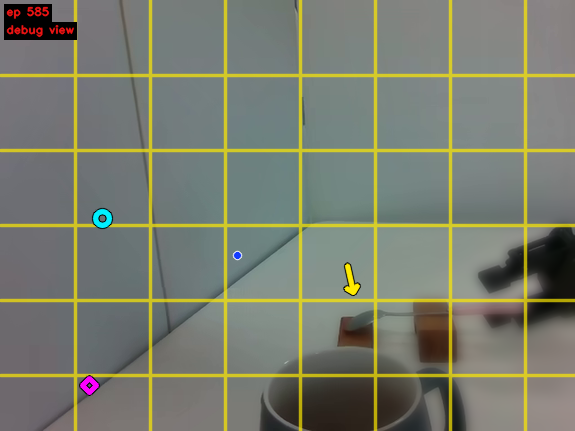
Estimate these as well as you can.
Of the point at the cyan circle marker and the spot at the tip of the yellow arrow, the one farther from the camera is the spot at the tip of the yellow arrow.
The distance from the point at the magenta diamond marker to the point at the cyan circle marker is 137 mm.
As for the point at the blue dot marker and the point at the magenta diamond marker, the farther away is the point at the blue dot marker.
